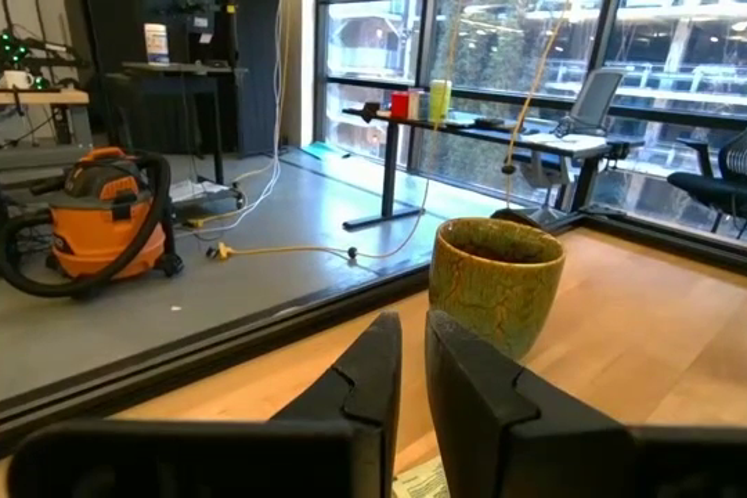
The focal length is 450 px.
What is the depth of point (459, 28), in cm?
382.7
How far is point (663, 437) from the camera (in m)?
0.03
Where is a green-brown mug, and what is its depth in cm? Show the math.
Location: (513, 299)
Opposite edges: (432, 266), (553, 302)
Size in pixels = √((553 - 432)² + (302 - 266)²) = 126 px
Actual size ≈ 9.4 cm
Distance from the camera = focal length · actual size / size in pixels = 450 · 9.4 / 126 = 33.6 cm
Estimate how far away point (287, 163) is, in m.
5.02
